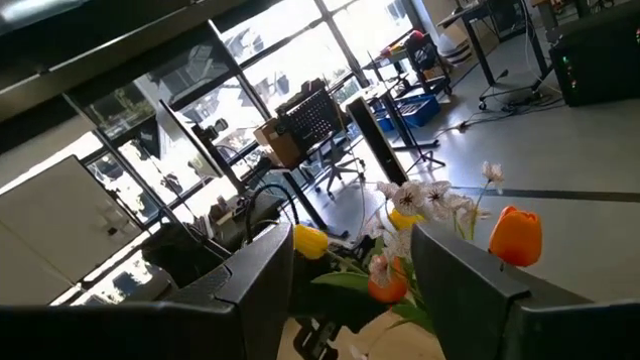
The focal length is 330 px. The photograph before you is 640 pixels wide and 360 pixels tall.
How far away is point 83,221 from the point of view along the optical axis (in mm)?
2830

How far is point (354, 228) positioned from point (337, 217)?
1.275ft

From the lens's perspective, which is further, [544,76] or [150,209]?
[150,209]

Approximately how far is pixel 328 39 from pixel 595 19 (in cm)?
305.0

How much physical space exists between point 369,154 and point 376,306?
354.8cm

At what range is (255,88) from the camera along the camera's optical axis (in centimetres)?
402.0

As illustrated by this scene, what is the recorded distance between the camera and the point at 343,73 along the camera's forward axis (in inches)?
182.34

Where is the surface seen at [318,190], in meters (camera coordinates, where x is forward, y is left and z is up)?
(3.861, 0.009, -0.118)

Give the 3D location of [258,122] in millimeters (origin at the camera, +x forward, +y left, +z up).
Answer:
(4052, 755, 708)

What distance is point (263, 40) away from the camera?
4.087 metres

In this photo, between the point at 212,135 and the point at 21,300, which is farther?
the point at 21,300

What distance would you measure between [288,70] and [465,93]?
2.236 metres

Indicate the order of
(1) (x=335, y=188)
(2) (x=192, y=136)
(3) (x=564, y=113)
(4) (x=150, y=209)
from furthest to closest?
(1) (x=335, y=188) → (4) (x=150, y=209) → (3) (x=564, y=113) → (2) (x=192, y=136)

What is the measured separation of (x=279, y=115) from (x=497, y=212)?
1.663m

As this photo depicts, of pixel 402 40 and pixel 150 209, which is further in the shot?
pixel 402 40

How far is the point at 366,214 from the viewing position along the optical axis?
2956 mm

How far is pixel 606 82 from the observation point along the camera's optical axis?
2218 millimetres

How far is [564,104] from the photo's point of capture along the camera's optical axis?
2.571 meters

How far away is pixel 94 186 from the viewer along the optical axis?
2878 millimetres

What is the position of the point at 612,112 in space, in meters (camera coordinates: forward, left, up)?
(2.160, -1.979, 0.457)

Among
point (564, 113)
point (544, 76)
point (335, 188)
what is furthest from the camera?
point (335, 188)

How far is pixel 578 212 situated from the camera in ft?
5.401

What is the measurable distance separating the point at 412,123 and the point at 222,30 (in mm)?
2507
